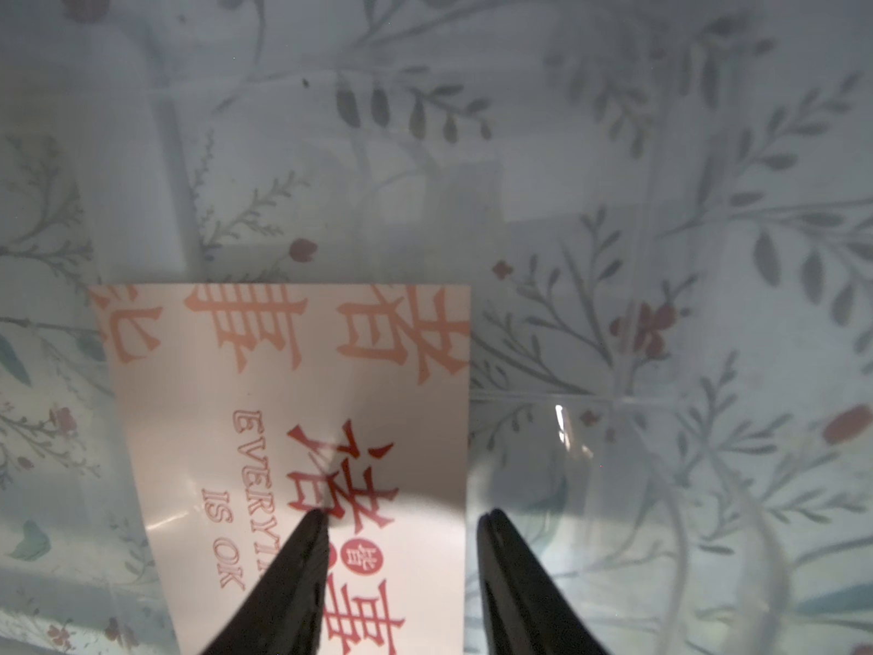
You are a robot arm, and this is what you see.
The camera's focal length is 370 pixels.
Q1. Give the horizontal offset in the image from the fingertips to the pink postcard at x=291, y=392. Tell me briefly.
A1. Just about 3.1 centimetres to the left.

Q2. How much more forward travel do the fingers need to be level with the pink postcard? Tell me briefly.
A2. About 1.5 centimetres along the axis.

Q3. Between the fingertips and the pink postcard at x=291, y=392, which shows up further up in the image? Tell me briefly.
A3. The pink postcard at x=291, y=392 is further up in the image.

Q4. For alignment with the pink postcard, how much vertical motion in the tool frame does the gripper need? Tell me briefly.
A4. Move 3.0 centimetres up.

